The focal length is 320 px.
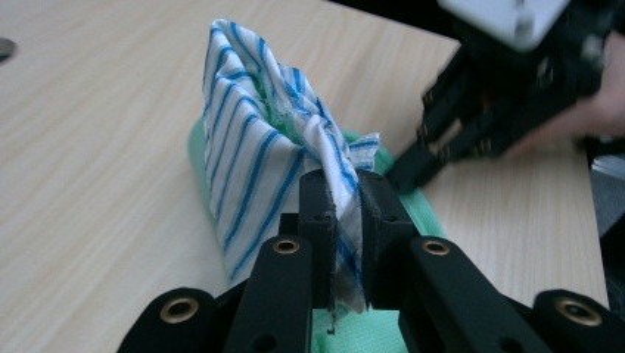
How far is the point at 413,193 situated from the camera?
0.217m

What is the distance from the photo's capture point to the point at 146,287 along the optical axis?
0.181 m

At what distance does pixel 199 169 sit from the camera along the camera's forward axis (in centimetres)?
22.9

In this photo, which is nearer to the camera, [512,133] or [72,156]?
[512,133]

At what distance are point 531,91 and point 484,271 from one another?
0.114 meters

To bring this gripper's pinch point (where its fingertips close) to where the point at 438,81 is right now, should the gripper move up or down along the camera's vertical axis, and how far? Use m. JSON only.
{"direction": "up", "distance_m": 0.068}

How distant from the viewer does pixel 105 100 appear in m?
0.259

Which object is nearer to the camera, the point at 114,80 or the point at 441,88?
the point at 441,88

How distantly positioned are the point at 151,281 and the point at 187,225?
3.9cm

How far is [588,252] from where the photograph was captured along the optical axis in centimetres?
22.3

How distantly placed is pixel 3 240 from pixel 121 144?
0.088m

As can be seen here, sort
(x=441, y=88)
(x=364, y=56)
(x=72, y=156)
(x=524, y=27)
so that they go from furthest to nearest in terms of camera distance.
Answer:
(x=364, y=56) > (x=72, y=156) > (x=441, y=88) > (x=524, y=27)

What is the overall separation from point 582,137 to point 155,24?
425 millimetres

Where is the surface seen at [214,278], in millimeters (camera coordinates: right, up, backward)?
(-58, -60, -188)

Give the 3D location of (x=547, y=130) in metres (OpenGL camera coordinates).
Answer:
(0.145, 0.029, -0.196)

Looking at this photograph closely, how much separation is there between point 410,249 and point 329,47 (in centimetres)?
29.9

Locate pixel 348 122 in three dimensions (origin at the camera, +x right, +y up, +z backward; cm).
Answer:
(3.0, 4.6, -27.2)

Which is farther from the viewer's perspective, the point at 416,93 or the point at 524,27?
the point at 416,93

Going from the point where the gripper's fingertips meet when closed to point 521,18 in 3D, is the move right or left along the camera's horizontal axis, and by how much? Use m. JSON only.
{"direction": "right", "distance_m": 0.083}

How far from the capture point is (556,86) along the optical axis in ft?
0.528

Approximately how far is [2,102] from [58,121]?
0.050 meters

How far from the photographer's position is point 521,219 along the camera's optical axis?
233 mm

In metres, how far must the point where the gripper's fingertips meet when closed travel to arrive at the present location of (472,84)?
0.130

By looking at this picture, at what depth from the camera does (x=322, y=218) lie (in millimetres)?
81

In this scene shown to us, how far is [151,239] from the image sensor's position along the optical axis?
0.649 feet

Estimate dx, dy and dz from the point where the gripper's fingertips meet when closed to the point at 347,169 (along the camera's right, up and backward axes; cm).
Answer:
(0.1, 1.0, 1.3)

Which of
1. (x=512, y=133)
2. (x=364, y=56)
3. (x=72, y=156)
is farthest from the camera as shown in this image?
(x=364, y=56)
